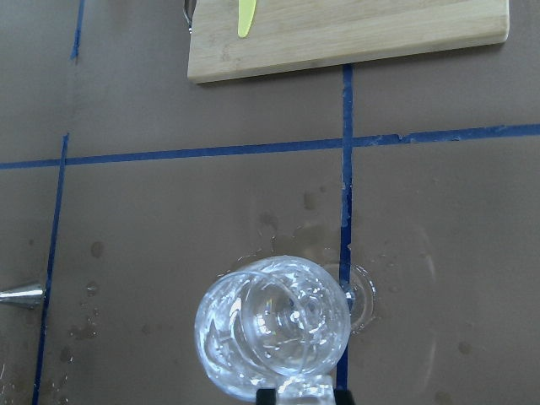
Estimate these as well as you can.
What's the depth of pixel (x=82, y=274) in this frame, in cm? 50.4cm
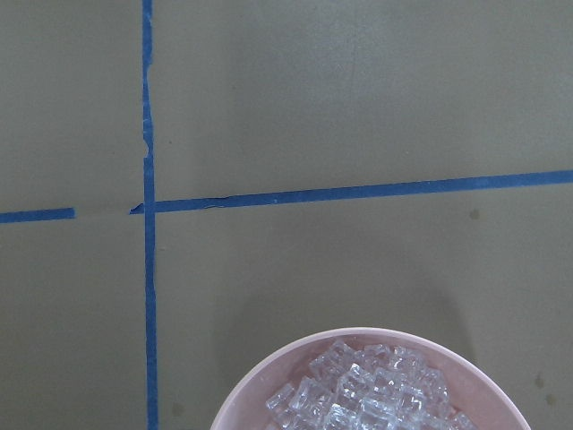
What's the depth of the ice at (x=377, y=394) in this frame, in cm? 29.0cm
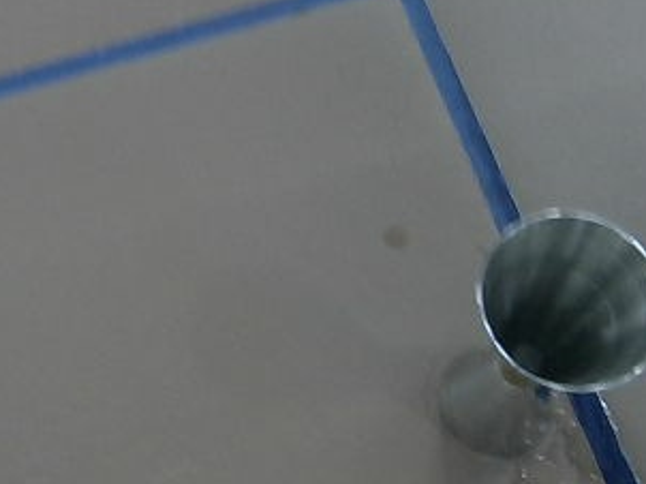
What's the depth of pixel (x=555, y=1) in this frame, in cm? 42.8cm
